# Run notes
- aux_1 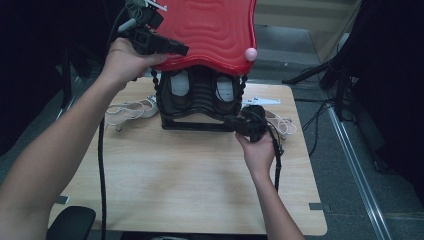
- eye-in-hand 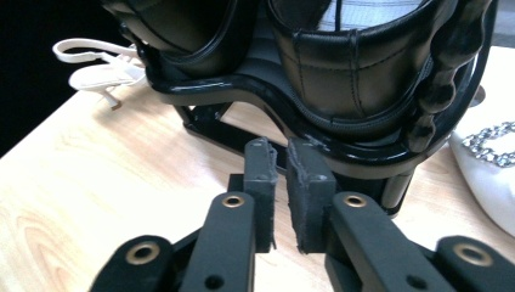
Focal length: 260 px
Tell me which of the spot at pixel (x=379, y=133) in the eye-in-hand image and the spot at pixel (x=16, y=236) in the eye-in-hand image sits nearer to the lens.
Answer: the spot at pixel (x=379, y=133) in the eye-in-hand image
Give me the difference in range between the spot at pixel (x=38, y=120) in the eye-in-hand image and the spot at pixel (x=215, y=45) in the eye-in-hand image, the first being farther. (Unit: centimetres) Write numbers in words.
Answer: thirty-seven centimetres
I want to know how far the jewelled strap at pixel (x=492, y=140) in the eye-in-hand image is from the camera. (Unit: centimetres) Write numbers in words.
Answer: twenty-one centimetres
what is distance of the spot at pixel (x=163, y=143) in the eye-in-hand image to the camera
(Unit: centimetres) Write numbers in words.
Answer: thirty-five centimetres
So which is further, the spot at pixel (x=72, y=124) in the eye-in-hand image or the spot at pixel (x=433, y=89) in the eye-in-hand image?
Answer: the spot at pixel (x=72, y=124) in the eye-in-hand image
